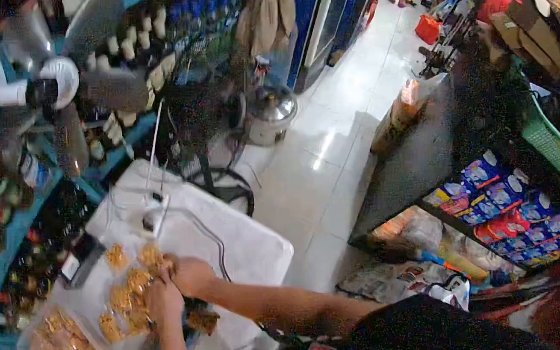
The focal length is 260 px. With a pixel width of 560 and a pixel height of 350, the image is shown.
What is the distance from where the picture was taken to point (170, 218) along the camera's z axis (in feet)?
1.79

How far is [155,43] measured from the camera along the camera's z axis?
30.87 inches

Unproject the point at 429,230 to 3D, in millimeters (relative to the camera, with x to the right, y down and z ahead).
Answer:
(659, 250, 1010)

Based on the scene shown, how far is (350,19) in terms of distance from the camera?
1600mm

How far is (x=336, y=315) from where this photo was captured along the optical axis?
301mm

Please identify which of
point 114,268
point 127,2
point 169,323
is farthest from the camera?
point 127,2

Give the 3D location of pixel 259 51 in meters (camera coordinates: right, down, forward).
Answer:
(-0.092, -0.523, 1.032)

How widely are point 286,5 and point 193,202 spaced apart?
3.224 feet

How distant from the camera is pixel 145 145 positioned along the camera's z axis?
87.9 cm

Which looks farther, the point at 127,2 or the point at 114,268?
the point at 127,2

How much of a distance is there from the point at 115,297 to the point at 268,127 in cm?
114.5

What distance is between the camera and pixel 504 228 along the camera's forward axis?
684mm

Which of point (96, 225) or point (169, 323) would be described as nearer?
point (169, 323)

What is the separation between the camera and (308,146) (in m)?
1.59

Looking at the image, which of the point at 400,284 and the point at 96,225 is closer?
the point at 96,225

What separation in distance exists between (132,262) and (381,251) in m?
1.02

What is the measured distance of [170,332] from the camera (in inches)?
13.36

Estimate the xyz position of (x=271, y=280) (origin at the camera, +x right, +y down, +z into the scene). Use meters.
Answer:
(-0.020, 0.233, 0.549)

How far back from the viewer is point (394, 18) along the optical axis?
279.3 centimetres

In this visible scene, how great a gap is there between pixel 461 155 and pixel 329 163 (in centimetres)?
92.0

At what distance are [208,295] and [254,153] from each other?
110.4cm

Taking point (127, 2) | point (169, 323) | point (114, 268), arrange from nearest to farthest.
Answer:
point (169, 323), point (114, 268), point (127, 2)

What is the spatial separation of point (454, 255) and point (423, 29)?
8.940 feet
